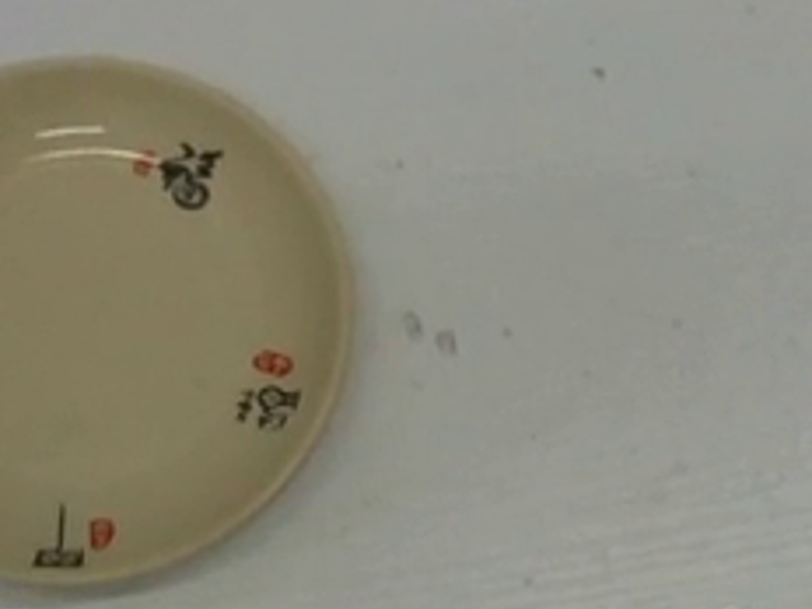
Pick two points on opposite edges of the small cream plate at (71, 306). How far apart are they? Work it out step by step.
Actual size ≈ 14.7 cm
Edges: (73, 61), (73, 582)
Apparent size = 582 − 61 = 521 px
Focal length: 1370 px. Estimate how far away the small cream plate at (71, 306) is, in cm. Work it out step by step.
Distance from the camera = focal length × actual size / apparent size = 1370 × 14.7 / 521 = 38.7 cm
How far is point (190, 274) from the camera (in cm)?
38.9
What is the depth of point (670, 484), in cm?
39.2
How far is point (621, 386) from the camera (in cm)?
39.7
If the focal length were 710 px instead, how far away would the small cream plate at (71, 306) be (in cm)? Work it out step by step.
Distance from the camera = focal length × actual size / apparent size = 710 × 14.7 / 521 = 20.0 cm
